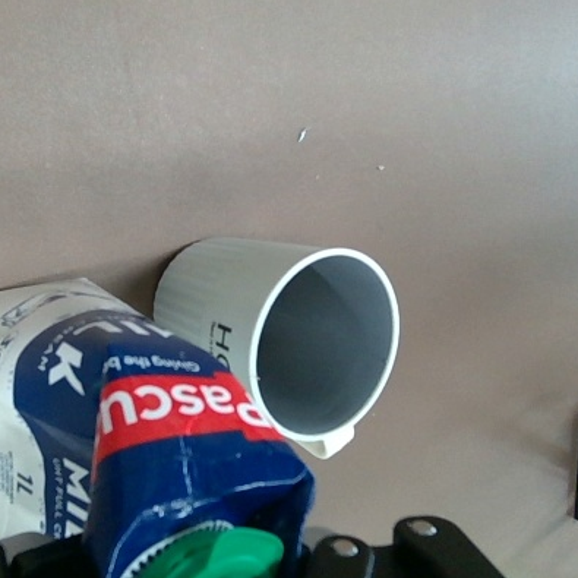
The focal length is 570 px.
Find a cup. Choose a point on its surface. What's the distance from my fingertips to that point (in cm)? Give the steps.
Where the fingertips would meet: at (191, 519), depth ≈ 16.4 cm
Cup: at (337, 313), depth ≈ 27.9 cm
Forward = object depth - fingertip depth = 27.9 - 16.4 = 11.5 cm
Right of the fingertips ≈ 6.5 cm
Down from the fingertips ≈ -5.8 cm
Straight-line distance = √(forward² + right² + down²) = √(11.5² + 6.5² + (-5.8)²) = 14.4 cm
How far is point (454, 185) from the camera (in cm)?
40.4
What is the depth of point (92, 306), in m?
0.19
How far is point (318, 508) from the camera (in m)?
0.39
